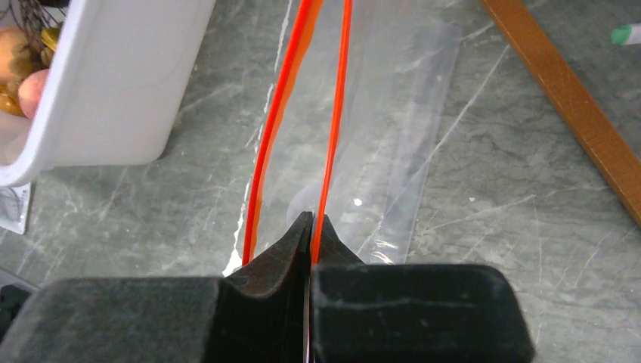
**Question:** If I'm looking through this camera, how far away is the spot at (x=551, y=46) (m)?
**Answer:** 0.242 m

**Question:** I want to know how far the spot at (x=420, y=94) is from the camera. (Unit: m)
**Answer:** 0.292 m

**Question:** Determine whether the spot at (x=354, y=86) is positioned at a distance of less than 0.45 m from the camera. Write 1 for yes and 0 for no.
**Answer:** 1

